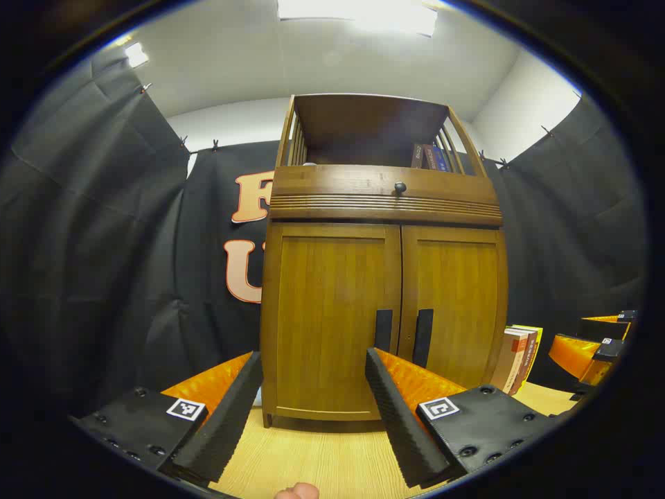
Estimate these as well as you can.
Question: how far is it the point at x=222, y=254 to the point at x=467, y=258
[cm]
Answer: 100.6cm

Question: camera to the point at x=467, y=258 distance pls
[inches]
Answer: It's roughly 17.9in from the lens.

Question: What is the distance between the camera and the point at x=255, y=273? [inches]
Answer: Roughly 36.3in from the viewpoint.

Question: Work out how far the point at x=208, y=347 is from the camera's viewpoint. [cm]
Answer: That's 90.4cm.

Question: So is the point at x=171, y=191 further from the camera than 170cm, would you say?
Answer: No.

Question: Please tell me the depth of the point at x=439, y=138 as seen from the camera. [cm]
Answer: 73.9cm or so.

